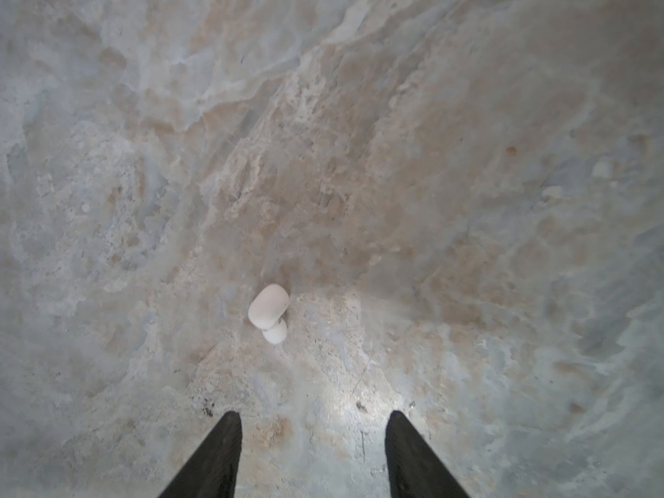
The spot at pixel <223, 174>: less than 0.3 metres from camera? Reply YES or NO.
YES
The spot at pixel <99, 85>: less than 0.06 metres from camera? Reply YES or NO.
NO
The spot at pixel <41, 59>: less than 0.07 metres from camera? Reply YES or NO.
NO
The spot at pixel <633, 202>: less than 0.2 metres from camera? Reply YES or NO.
YES
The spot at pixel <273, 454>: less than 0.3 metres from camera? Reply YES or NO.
YES
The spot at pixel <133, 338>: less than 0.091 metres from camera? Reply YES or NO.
NO
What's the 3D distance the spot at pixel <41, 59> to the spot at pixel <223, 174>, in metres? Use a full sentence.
As the crow flies, the spot at pixel <41, 59> to the spot at pixel <223, 174> is 0.120 metres.
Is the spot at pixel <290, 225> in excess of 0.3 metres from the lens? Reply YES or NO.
NO
